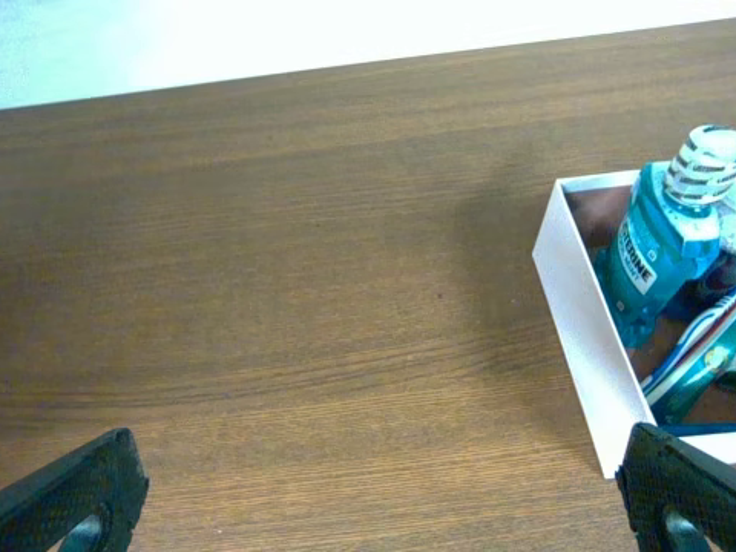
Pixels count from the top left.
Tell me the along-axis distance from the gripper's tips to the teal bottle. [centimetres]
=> About 20.0 centimeters
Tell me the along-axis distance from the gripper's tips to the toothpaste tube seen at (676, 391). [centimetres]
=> About 19.8 centimeters
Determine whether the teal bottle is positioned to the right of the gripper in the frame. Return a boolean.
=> True
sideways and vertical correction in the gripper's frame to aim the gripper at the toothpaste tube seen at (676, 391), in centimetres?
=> 19.9 centimeters to the right and 14.6 centimeters down
